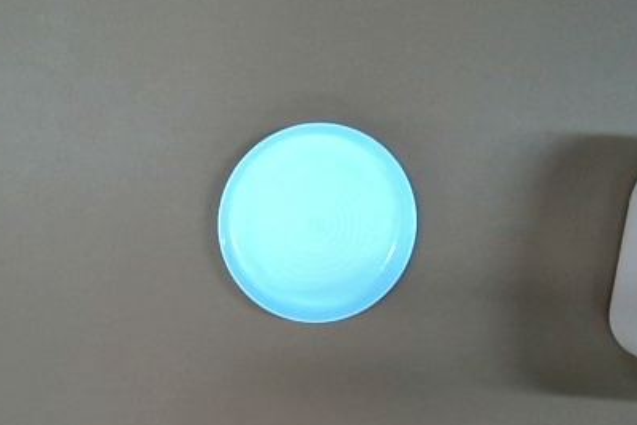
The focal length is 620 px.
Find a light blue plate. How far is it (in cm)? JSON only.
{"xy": [316, 208], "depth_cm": 58.5}
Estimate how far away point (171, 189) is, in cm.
58.7
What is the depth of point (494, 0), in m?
0.559
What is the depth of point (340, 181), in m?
0.580
